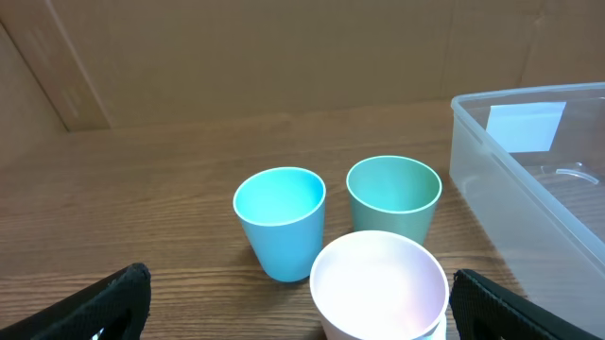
Operator: Reading this photo right to left, which comes first, the pink cup seen at <379, 281> or the blue cup seen at <280, 196>?
Robot: the pink cup
Operator: From the camera's view, is the claim 'the pink cup seen at <379, 281> is not right of the blue cup seen at <280, 196>' mistaken?
Robot: yes
